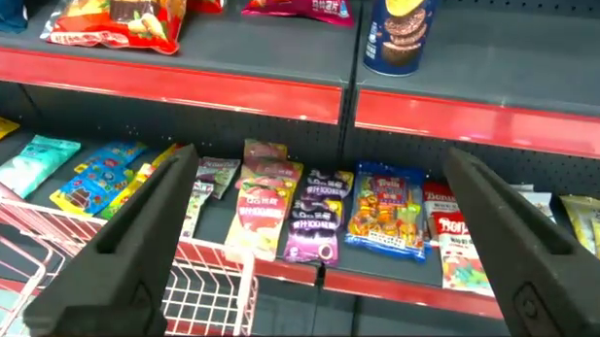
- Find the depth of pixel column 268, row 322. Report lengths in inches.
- approx. 36.3 inches
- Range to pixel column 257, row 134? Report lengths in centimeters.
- approx. 79.1 centimeters
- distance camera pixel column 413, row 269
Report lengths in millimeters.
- approx. 626 millimeters
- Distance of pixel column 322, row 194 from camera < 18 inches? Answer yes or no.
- no
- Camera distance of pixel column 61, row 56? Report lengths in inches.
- approx. 15.3 inches
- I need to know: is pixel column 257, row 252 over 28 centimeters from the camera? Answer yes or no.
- yes
